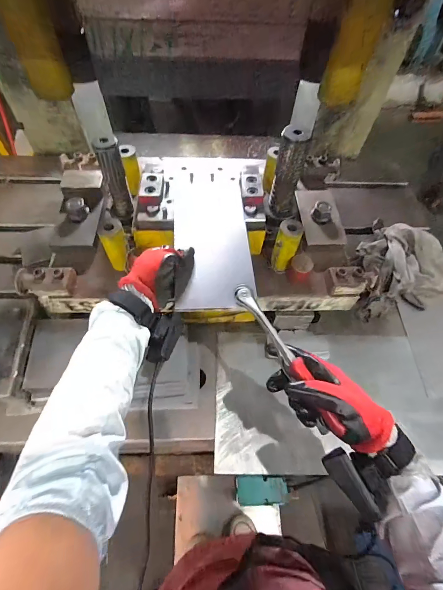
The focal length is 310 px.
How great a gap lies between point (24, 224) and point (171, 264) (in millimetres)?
581

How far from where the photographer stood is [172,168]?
598 mm

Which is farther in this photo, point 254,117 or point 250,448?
point 254,117

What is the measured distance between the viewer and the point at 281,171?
0.517m

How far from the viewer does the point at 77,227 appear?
613mm

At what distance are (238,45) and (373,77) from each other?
66.5cm

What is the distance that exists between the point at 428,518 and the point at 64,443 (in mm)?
360

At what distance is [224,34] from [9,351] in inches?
20.43

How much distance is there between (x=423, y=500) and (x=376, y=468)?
0.048 metres

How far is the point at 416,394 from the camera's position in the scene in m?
0.609

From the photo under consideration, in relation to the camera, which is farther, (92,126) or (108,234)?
(92,126)

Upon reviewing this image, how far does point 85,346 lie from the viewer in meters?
0.336

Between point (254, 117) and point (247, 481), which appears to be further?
point (254, 117)

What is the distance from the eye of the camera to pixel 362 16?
260 mm

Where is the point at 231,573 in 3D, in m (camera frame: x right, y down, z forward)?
(0.013, 0.356, 0.394)

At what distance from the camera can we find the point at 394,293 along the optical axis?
0.705 meters

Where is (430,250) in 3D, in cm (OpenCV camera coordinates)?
(49.8, -10.7, 73.4)

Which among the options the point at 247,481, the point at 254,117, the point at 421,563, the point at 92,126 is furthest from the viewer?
the point at 254,117

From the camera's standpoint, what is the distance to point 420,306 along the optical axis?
692 millimetres

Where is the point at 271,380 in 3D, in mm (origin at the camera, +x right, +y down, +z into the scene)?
(64, 109, 394)

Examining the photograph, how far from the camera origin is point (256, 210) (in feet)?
1.776

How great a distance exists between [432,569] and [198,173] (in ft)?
2.069

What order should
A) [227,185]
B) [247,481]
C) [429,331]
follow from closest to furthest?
[227,185]
[429,331]
[247,481]
